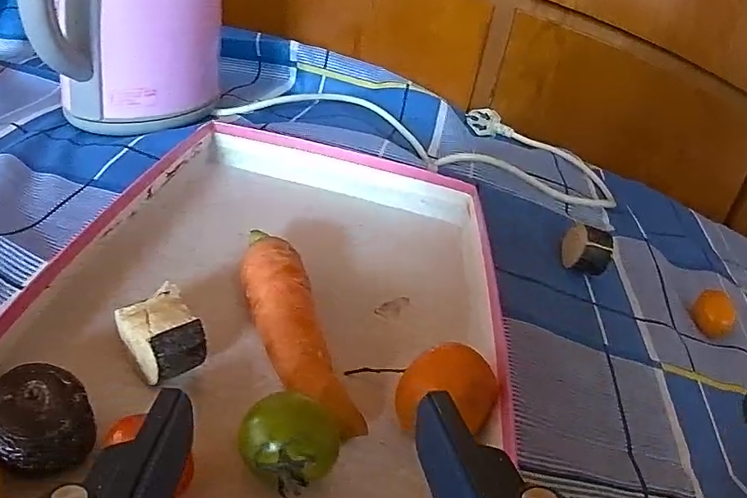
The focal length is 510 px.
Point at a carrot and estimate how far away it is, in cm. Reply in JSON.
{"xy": [276, 284], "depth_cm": 20.7}
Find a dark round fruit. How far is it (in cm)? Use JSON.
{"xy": [39, 426], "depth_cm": 13.8}
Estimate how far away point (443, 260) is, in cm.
29.0
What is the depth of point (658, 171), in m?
0.48
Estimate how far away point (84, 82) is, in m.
0.34
